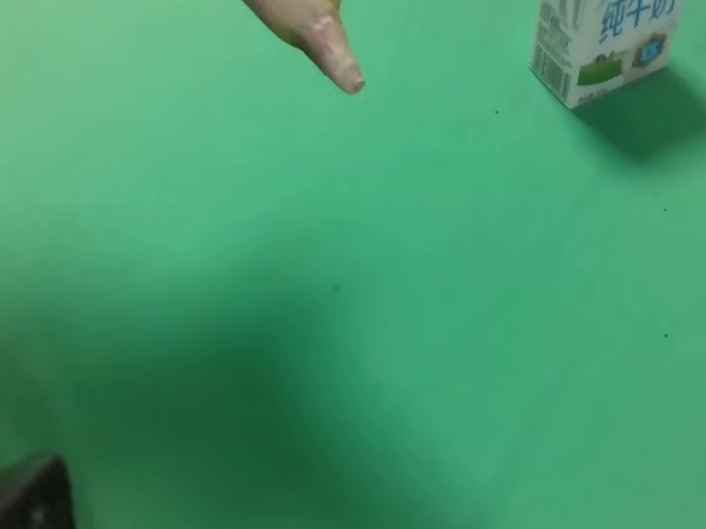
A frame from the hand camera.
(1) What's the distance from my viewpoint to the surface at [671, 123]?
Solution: 470 mm
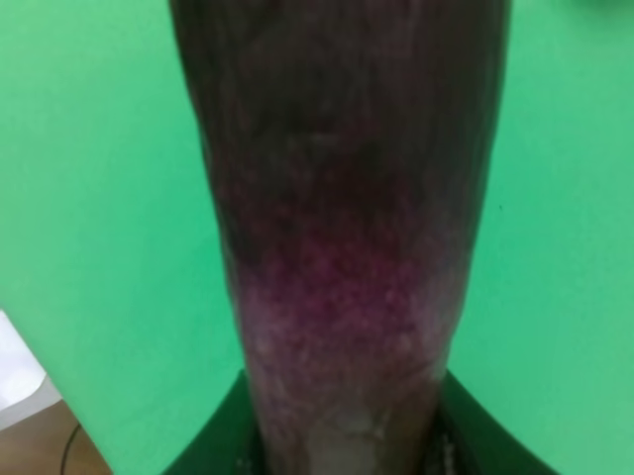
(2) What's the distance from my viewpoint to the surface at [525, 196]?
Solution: 304 mm
